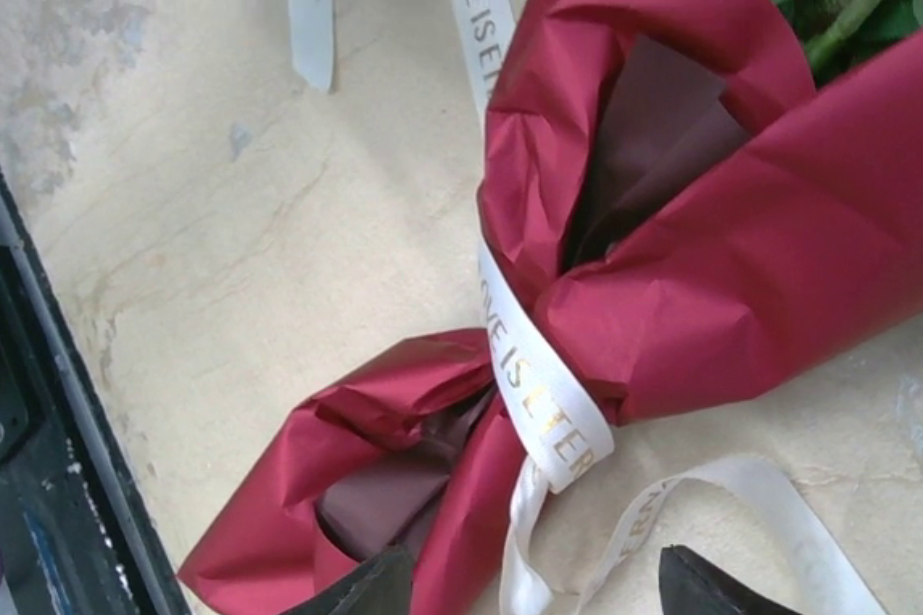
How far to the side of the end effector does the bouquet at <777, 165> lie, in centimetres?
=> right by 5.5 cm
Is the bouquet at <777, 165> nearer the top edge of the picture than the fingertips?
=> yes
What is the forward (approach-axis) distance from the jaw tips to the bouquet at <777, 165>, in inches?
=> 2.6 in
